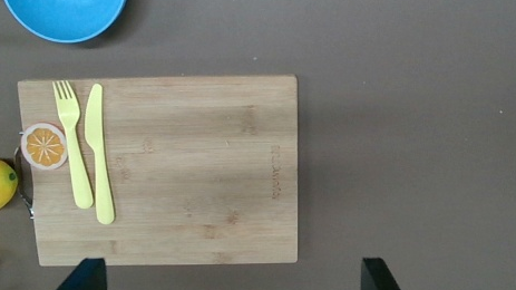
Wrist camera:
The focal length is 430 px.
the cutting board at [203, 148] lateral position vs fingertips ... left: 61 mm
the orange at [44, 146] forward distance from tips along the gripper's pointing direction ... 350 mm
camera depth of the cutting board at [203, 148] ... 521 mm
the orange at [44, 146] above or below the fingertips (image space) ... above
